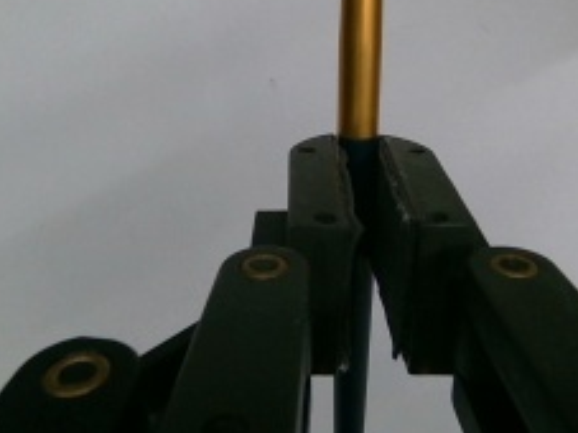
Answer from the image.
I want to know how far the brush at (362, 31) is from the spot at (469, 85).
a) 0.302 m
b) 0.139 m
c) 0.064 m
b

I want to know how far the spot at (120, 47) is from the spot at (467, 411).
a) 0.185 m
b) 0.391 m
a

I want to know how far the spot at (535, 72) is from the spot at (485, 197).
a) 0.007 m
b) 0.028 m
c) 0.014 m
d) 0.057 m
d

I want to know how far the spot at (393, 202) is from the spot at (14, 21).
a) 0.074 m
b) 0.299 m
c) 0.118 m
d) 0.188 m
d

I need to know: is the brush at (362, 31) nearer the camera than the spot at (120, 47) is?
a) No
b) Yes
b

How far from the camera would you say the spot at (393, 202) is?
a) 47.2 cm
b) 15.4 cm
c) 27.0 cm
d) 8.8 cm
d

